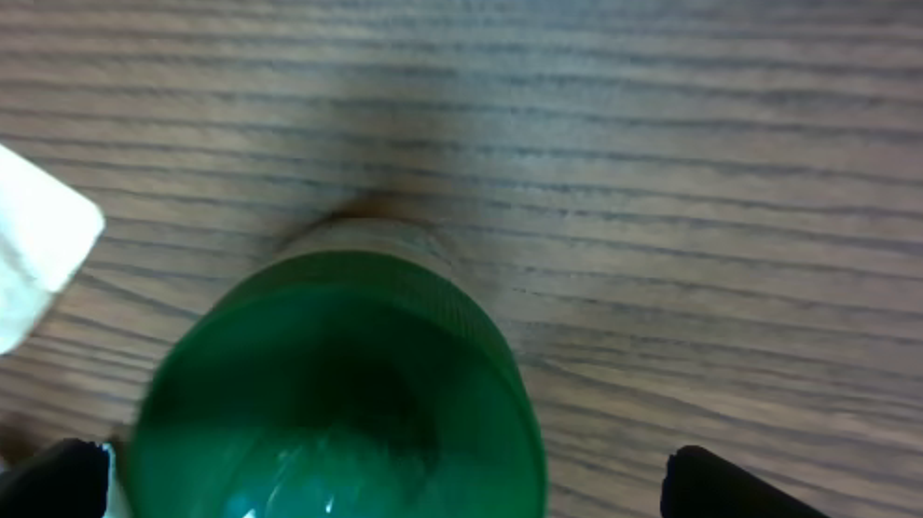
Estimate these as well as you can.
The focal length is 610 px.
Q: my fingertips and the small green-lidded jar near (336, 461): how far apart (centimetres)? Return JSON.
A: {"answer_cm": 1.1}
